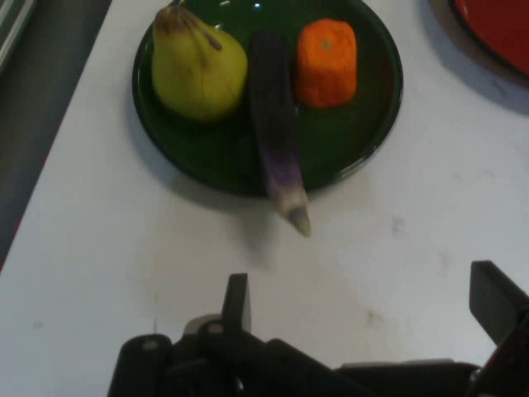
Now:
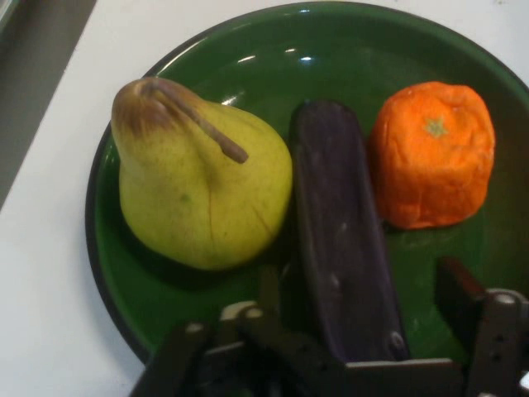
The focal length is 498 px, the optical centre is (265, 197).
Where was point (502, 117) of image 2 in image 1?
[369, 43]
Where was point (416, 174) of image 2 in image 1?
[313, 69]
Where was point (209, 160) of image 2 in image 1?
[203, 50]
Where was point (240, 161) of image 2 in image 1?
[219, 50]
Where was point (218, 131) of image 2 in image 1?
[208, 34]
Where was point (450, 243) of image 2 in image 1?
[336, 114]
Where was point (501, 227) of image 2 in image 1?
[363, 105]
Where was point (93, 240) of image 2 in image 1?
[136, 100]
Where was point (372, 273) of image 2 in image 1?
[284, 115]
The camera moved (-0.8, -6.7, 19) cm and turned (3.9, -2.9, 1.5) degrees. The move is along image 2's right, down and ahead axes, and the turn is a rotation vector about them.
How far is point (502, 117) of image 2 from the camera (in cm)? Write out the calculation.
Same point in image 1: (369, 43)
Lens distortion: small
Without the rotation = (369, 43) rotated by (-3.9, 2.9, -1.5) degrees = (390, 75)
Shift in x = 390 - 502 = -112 px
Pixels from centre = 390 - 265 = 125 px
Depth = (focal length * move right - pixels from centre * move ahead) / shift = (498 * (-0.8) - 125 * 19) / (-112) = (-398.4 - 2375) / (-112) = -2773.4 / (-112) = 24.8 cm
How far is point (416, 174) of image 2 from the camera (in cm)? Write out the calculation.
Same point in image 1: (313, 69)
Lens distortion: small
Without the rotation = (313, 69) rotated by (-3.9, 2.9, -1.5) degrees = (335, 102)
Shift in x = 335 - 416 = -81 px
Pixels from centre = 335 - 265 = 70 px
Depth = (focal length * move right - pixels from centre * move ahead) / shift = (498 * (-0.8) - 70 * 19) / (-81) = (-398.4 - 1330) / (-81) = -1728.4 / (-81) = 21.3 cm
